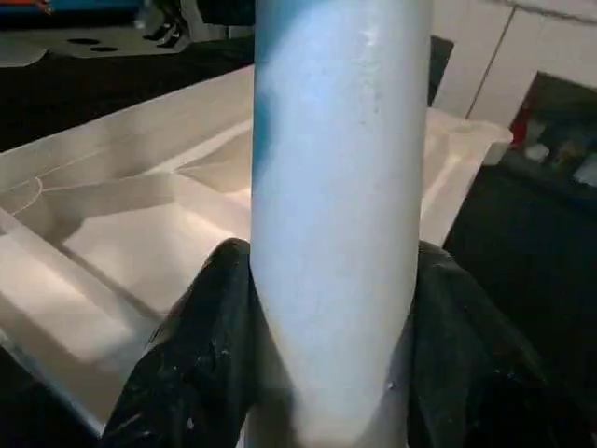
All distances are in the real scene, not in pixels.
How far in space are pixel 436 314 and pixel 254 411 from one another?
0.049 metres

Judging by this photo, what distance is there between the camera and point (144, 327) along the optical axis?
0.203 metres

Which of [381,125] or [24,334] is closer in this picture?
[381,125]

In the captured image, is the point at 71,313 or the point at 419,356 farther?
the point at 71,313

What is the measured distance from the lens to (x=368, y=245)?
0.078m

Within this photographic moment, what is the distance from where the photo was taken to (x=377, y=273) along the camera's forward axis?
0.079 m

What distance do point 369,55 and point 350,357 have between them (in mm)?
64

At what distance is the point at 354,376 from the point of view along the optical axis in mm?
80

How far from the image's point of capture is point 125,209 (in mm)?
305

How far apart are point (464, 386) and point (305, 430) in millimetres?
37

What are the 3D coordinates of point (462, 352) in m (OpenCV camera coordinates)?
(0.031, 0.023, 0.067)

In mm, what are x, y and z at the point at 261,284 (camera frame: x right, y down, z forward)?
(-8, 13, 86)

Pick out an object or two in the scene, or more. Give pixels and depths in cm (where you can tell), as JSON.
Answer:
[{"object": "ribbed tabletop", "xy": [122, 234]}, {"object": "leg", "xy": [336, 187], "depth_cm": 7.7}]

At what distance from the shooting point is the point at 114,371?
0.184 meters

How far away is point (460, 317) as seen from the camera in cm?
7.0

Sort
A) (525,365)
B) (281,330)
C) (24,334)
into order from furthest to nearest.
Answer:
(24,334) > (281,330) > (525,365)

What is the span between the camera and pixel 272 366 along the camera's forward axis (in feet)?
0.278
